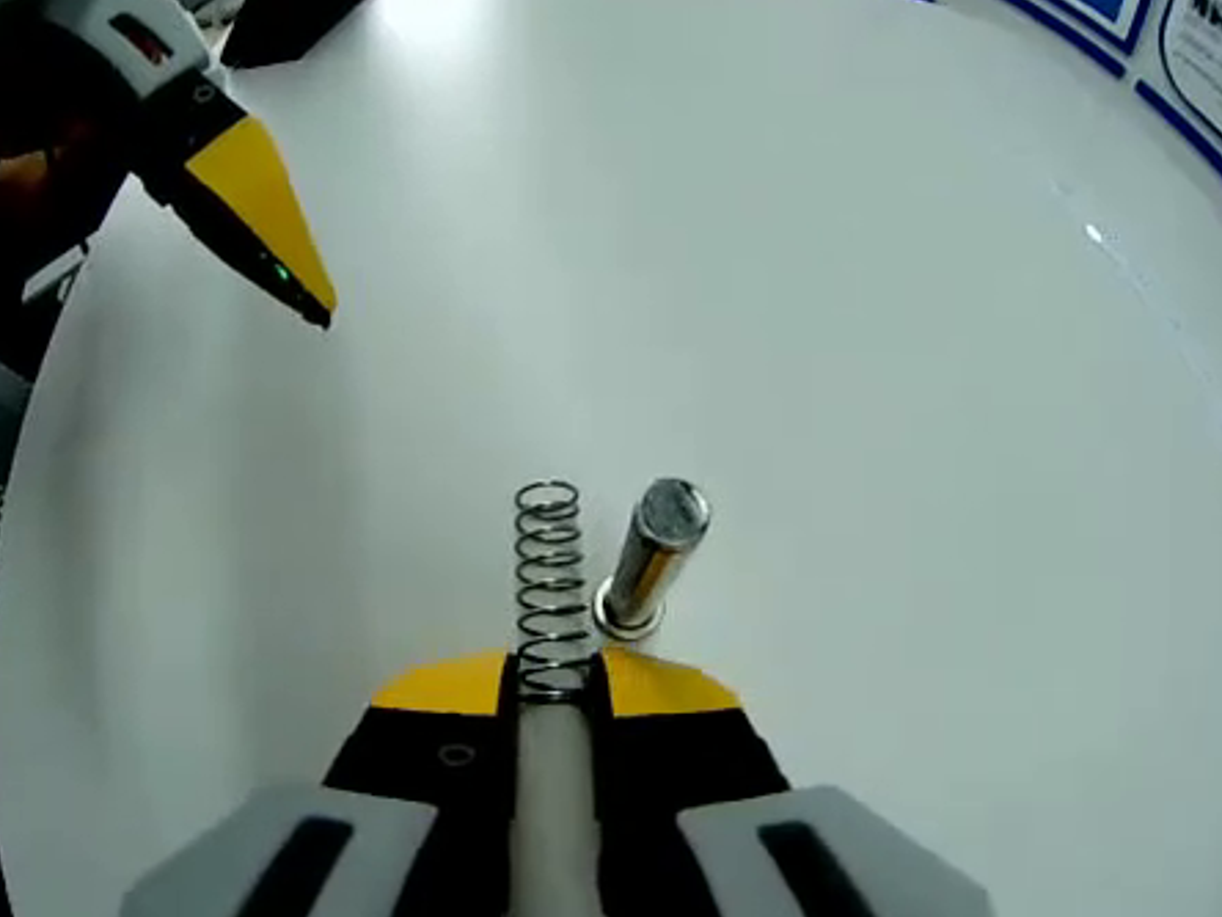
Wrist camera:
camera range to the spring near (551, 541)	13.9 cm
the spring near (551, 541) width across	1.6 cm
